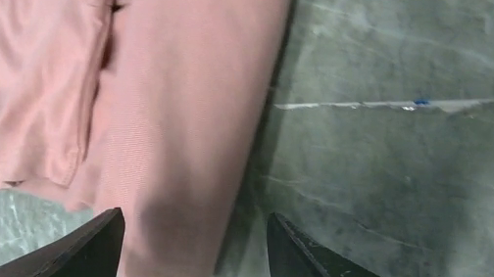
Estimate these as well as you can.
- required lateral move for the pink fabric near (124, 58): Left.
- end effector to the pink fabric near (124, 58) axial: 74 mm.
